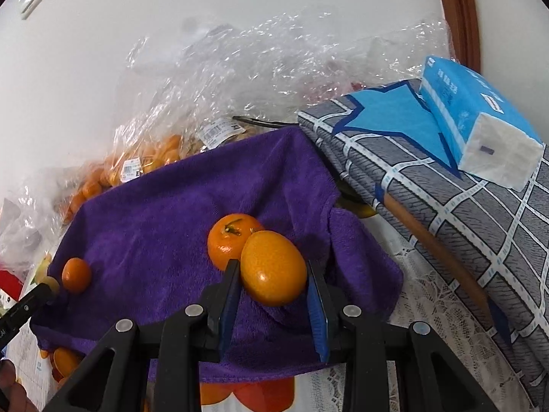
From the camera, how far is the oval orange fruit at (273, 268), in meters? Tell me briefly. Looking through the camera, the oval orange fruit at (273, 268) is about 0.100 m away.
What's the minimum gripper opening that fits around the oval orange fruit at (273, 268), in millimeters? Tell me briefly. The true width of the oval orange fruit at (273, 268) is 30 mm.
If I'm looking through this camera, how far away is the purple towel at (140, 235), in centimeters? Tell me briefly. In camera coordinates, the purple towel at (140, 235) has a depth of 22.4 cm.
